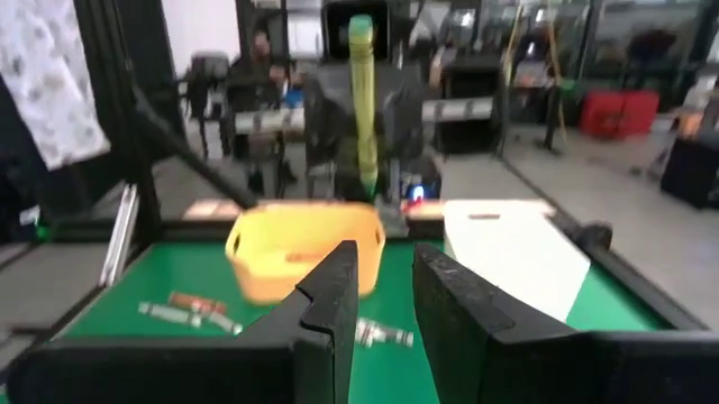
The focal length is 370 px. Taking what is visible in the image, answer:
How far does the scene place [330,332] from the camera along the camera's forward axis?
0.059 metres

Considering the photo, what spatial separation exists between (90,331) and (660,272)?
2432 mm

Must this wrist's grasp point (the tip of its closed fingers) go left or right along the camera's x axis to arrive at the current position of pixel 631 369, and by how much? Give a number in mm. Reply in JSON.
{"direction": "right", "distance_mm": 16}

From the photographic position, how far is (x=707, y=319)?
1.569m

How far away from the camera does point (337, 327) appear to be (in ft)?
0.201

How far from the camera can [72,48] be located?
8.178 ft

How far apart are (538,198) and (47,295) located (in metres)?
3.048

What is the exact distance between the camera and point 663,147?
4066 millimetres

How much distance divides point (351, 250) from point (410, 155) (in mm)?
147

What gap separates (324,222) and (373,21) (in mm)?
372

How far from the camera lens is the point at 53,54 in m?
2.347

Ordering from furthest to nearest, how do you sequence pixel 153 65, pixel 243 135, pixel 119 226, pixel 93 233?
pixel 153 65 > pixel 93 233 > pixel 119 226 > pixel 243 135

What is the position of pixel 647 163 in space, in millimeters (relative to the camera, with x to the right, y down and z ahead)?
(2920, -354, 3626)

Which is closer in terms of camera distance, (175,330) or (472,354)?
(472,354)

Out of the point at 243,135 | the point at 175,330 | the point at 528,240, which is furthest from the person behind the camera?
the point at 528,240

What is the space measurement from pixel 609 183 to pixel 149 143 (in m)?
3.627

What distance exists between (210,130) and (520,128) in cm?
418.4

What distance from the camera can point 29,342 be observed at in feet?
1.380

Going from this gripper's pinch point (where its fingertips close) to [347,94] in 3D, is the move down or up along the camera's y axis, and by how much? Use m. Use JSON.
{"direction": "up", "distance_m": 0.078}

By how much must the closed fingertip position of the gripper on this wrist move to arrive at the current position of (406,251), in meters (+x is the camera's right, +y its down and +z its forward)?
(0.070, 0.069, 0.493)

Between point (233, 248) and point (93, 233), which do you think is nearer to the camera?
point (233, 248)

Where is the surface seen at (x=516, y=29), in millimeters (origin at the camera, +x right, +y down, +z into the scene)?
(1829, -1943, 4164)

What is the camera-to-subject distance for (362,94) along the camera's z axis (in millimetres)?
171

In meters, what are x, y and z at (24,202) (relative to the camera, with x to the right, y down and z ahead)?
(-0.580, 0.007, 0.628)

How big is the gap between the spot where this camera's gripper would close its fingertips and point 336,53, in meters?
0.188

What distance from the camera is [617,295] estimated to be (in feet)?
1.603

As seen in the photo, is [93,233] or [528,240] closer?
[528,240]
